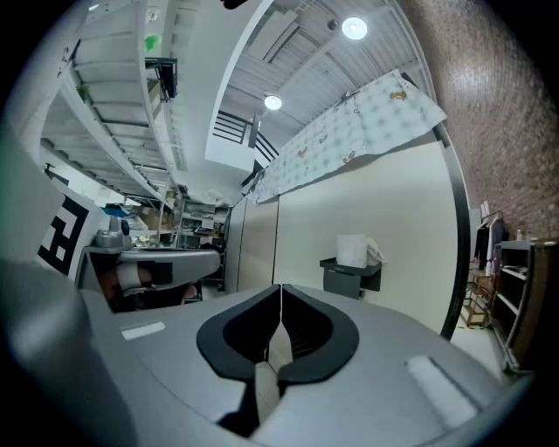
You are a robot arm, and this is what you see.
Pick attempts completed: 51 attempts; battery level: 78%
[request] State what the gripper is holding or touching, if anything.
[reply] The gripper doesn't appear to be holding anything.
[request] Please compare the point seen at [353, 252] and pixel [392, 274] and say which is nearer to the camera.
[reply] pixel [392, 274]
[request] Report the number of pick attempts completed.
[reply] 51 attempts
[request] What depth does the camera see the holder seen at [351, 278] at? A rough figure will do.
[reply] 32 cm
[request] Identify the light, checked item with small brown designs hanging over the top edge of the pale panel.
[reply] It is a patterned cloth cover.
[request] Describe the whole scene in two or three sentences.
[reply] A wide fisheye view shows a cluttered indoor room with round ceiling lights and white shelving or racks on the left. A large pale panel stands in the middle, with a light patterned cloth draped over its top and a dark holder with something white on its front. A gripper is visible at the bottom, and more shelves can be seen through a gap at the right.
